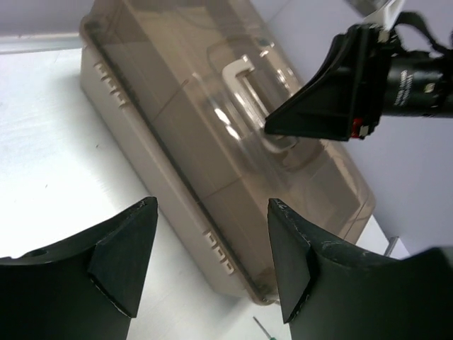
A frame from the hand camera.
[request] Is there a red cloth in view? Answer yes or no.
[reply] No.
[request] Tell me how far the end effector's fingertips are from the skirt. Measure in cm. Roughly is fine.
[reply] No skirt in view.
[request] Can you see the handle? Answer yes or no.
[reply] Yes.
